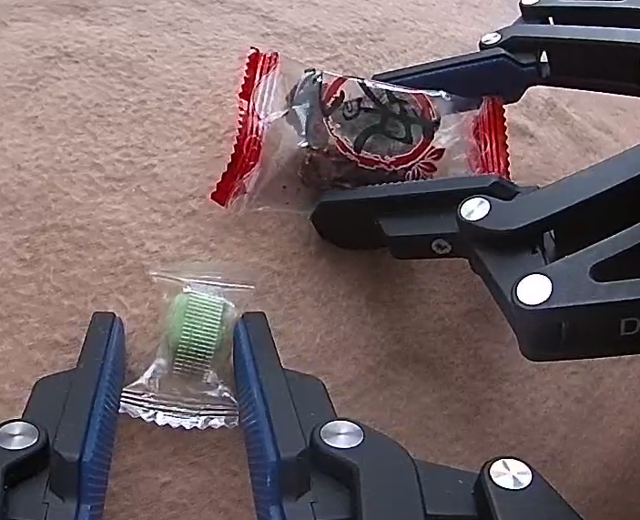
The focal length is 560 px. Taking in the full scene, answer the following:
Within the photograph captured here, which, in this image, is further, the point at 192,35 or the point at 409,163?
the point at 192,35

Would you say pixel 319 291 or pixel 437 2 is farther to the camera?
pixel 437 2

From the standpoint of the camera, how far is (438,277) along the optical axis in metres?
0.163

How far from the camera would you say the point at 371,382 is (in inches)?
5.50

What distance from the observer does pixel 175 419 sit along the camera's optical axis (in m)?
0.117

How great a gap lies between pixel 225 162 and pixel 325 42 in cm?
7.7

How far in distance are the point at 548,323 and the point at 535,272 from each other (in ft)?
0.035

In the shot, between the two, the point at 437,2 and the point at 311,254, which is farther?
the point at 437,2

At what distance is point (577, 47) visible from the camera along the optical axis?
0.148m

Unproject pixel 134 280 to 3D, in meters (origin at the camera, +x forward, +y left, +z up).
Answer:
(0.132, 0.045, -0.005)

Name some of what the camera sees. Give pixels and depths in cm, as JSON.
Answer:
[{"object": "small green candy", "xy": [195, 327], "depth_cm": 12.2}]

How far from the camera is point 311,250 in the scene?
0.504ft

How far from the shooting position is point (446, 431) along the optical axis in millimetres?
139

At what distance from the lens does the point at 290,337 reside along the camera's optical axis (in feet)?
0.456

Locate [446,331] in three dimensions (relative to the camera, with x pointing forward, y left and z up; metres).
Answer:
(0.155, -0.036, -0.020)

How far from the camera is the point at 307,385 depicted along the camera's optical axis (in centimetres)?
10.1

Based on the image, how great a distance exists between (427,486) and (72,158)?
0.124m

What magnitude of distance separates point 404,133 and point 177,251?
6.9cm
